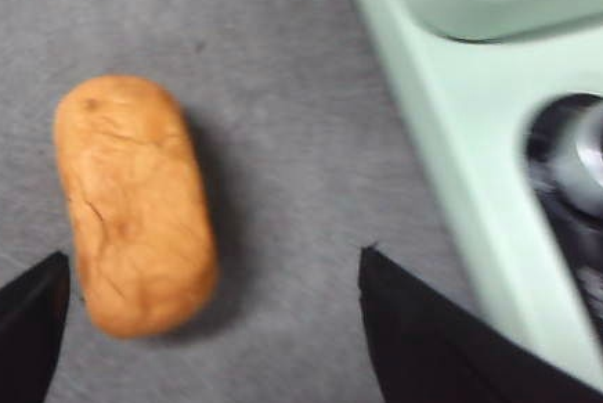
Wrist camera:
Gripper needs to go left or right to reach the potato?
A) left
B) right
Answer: A)
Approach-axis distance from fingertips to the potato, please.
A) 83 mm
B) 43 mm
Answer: A)
